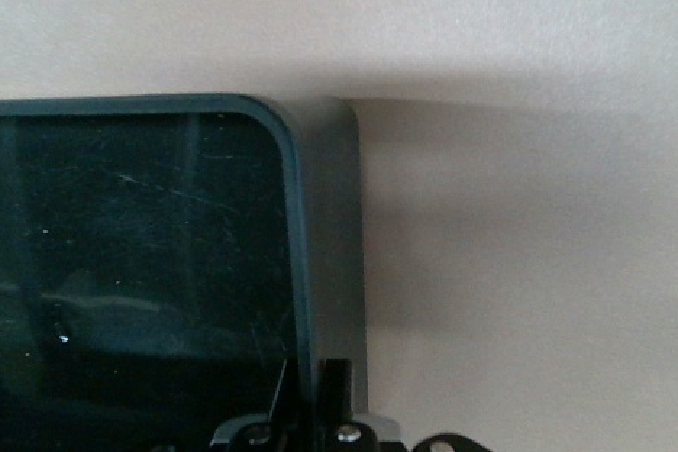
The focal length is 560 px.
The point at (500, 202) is 0.0 cm above the tabletop.
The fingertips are 8.6 cm off the tabletop.
